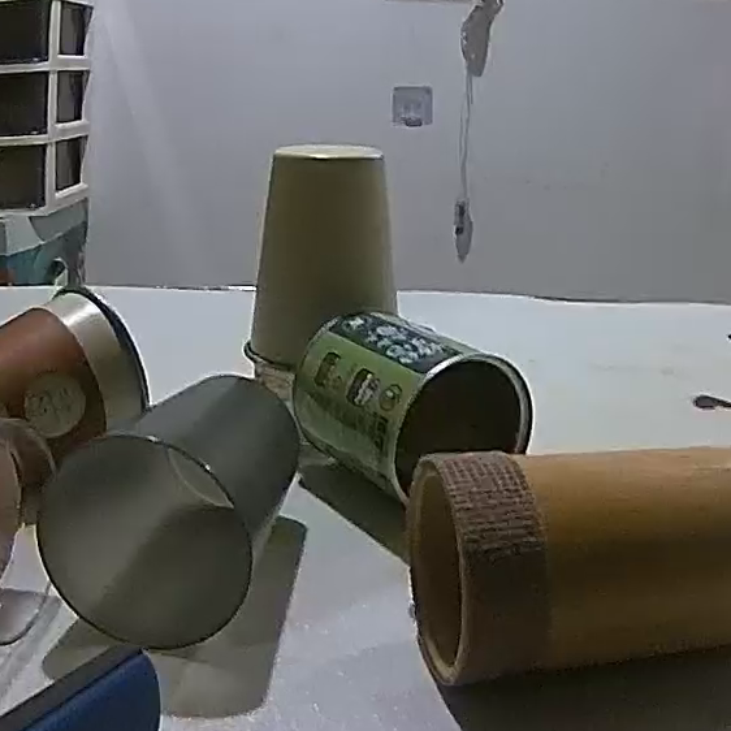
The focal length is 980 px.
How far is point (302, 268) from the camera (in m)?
0.446
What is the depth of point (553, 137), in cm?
130.4
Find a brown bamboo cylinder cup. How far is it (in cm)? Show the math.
Pixel: (609, 563)
Opposite edges: (606, 452), (616, 662)
Size in pixels = √((616 − 606)² + (662 − 452)²) = 210 px
Physical size ≈ 6.5 cm
Distance from the camera = focal length × physical size / size in pixels = 980 × 6.5 / 210 = 30.3 cm
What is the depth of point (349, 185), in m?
0.441
